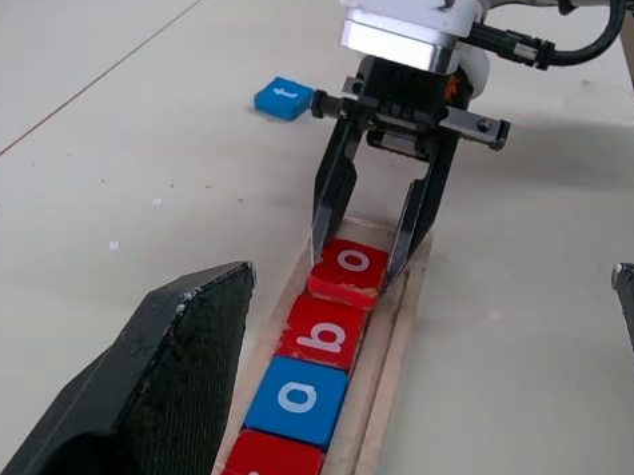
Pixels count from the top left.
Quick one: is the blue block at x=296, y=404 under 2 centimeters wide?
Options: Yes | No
No
